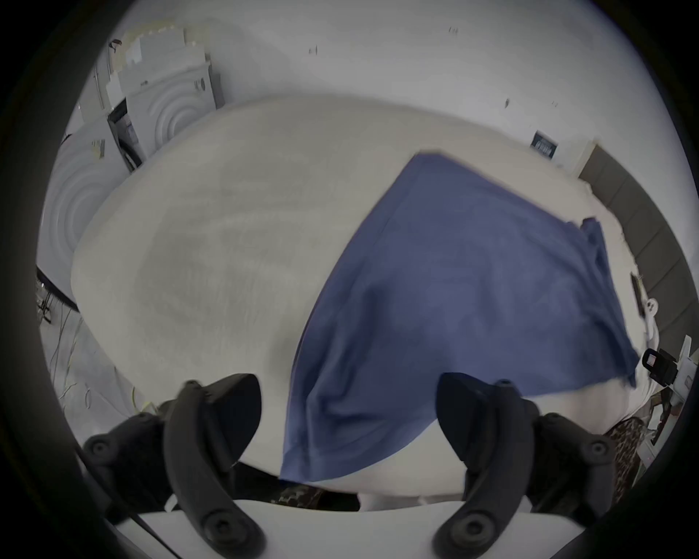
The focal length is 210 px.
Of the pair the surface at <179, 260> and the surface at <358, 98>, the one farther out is the surface at <358, 98>.
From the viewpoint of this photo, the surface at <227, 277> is 7.5 inches away.
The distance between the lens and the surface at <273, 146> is 13.4 inches.
